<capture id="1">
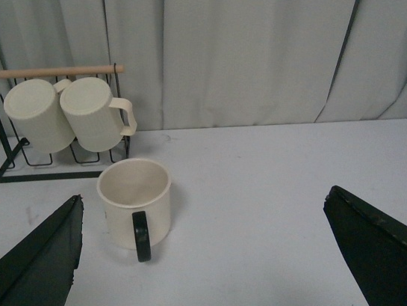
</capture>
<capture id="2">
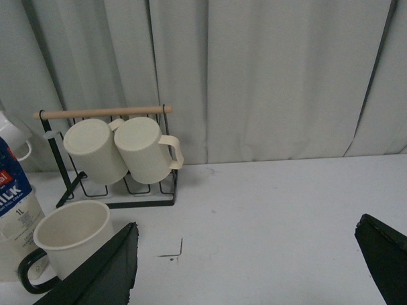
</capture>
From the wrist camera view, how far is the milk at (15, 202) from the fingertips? Approximately 351 mm.
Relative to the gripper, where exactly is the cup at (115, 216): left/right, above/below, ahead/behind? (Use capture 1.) Left by 71 mm; down by 196 mm; forward by 178 mm.
